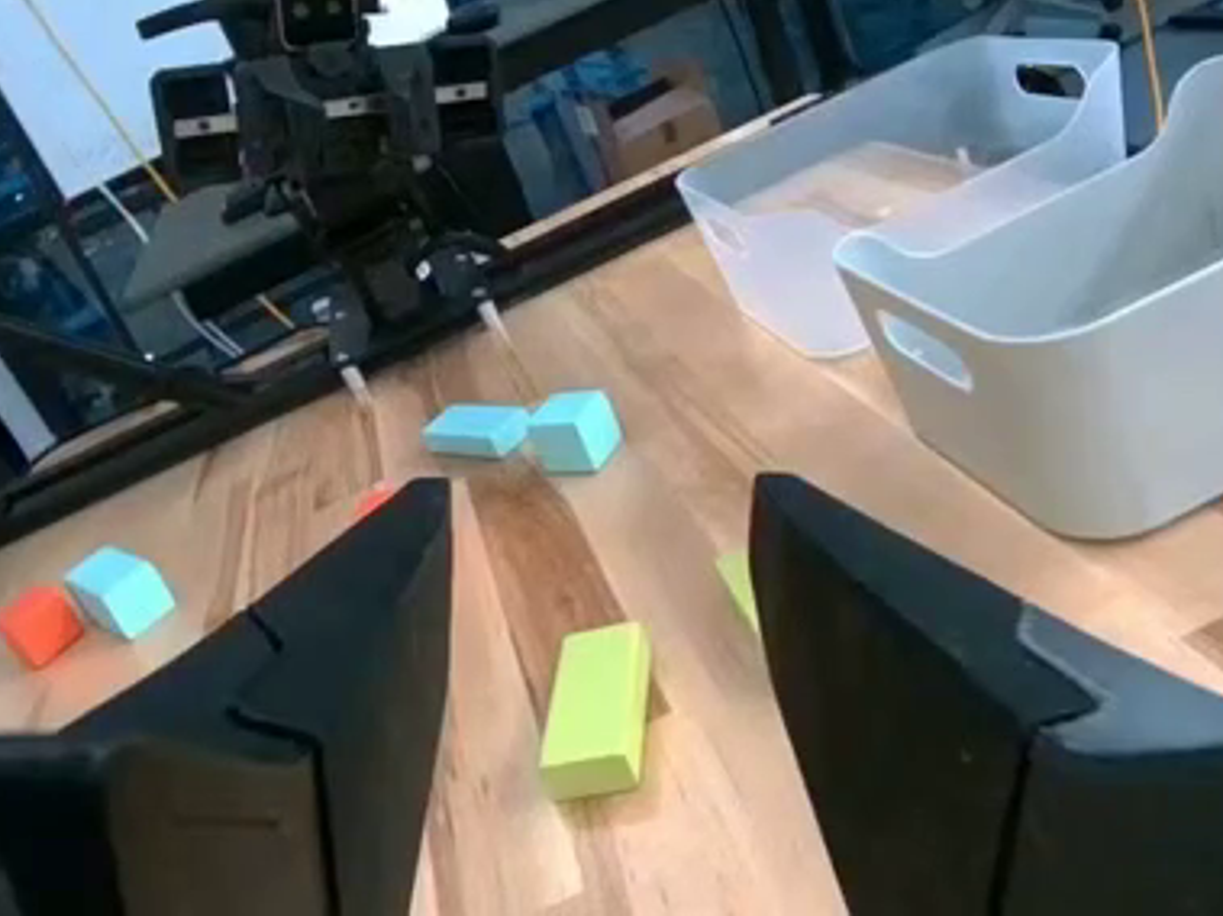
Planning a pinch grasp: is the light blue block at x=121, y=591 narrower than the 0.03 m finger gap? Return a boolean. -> false
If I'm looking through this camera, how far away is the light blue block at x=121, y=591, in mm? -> 554 mm from the camera.
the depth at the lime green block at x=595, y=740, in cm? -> Estimated at 32.9 cm.
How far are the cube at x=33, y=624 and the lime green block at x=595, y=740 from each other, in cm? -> Best guess: 37.5 cm.
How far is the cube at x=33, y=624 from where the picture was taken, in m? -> 0.567 m, roughly.
